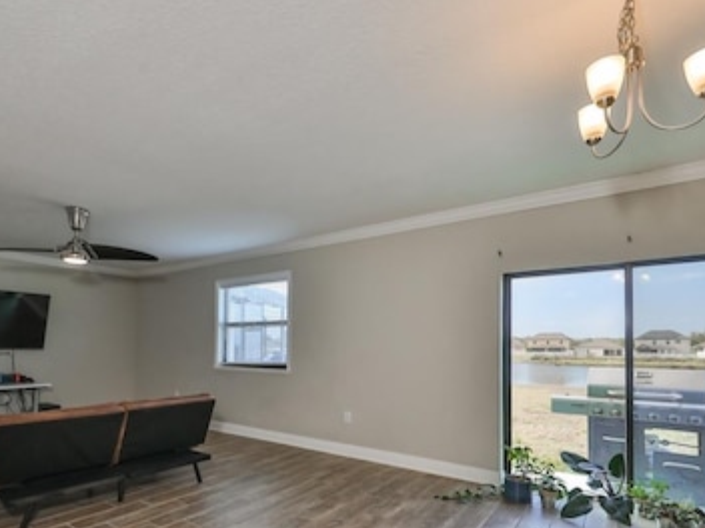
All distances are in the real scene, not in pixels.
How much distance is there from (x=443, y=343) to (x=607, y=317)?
1.39m

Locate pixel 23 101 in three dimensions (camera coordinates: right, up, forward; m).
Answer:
(-1.88, 0.90, 2.33)

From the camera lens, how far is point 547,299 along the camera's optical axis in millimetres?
4230

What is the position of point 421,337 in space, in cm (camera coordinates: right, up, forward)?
(68, -83, 456)

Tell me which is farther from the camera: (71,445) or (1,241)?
(1,241)

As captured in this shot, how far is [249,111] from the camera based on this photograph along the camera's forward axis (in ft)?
8.43

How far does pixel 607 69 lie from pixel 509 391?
3.04 meters

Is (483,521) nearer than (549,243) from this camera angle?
Yes

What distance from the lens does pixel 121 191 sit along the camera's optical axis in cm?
366

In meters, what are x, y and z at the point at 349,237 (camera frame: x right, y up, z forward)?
(-0.10, 0.25, 5.22)

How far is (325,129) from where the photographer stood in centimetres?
285

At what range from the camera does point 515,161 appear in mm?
3502

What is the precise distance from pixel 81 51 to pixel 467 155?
248cm

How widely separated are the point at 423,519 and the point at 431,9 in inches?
125

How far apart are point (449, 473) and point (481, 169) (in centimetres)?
284

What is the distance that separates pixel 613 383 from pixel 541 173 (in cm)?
186

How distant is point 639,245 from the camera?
12.6ft

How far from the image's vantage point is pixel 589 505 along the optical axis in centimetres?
326

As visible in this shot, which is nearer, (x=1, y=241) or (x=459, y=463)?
(x=459, y=463)

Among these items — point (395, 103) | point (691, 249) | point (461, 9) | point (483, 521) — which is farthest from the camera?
point (691, 249)

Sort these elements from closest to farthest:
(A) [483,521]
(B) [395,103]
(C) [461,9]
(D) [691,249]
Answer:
(C) [461,9]
(B) [395,103]
(A) [483,521]
(D) [691,249]

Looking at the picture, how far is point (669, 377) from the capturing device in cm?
363

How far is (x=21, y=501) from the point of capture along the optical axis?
2681mm
